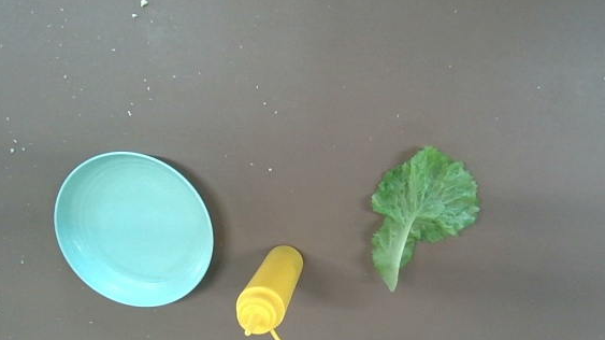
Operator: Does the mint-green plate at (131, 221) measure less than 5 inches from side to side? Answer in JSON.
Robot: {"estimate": false}
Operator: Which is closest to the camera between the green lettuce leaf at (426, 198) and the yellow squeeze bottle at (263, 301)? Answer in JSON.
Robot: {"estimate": "yellow squeeze bottle"}
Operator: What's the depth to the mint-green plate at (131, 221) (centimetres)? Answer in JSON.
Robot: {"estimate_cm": 52.3}
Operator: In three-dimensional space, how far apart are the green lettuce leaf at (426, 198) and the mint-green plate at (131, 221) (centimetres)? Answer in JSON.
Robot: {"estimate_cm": 36.6}
